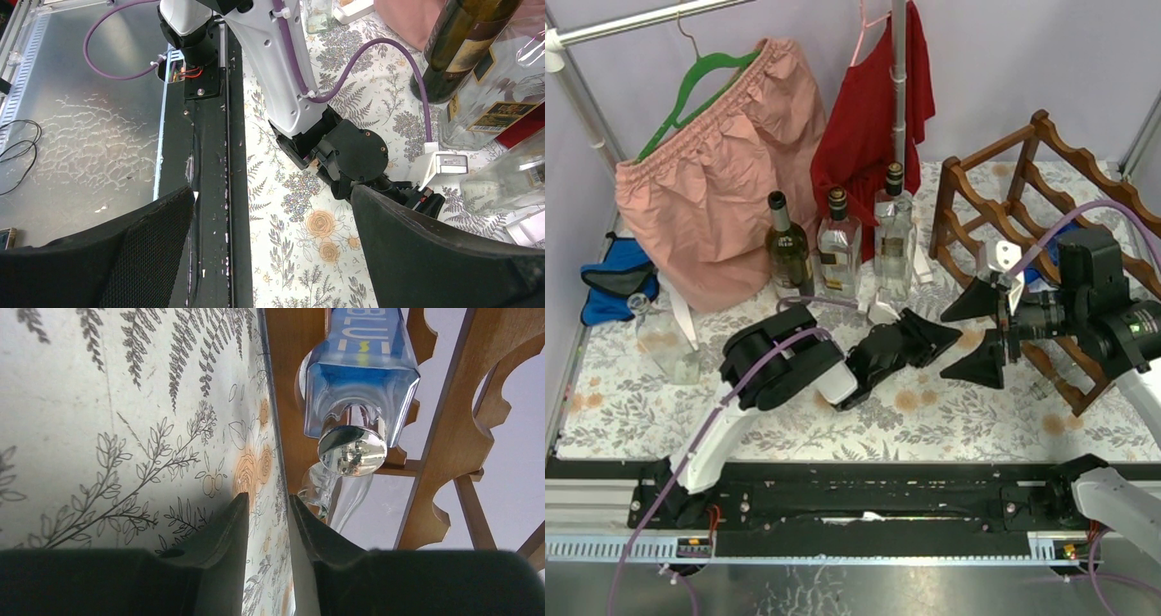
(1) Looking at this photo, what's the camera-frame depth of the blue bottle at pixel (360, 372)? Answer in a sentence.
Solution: I'd say 15.2 cm.
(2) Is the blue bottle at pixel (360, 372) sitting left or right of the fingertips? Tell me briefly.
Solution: Easy: right.
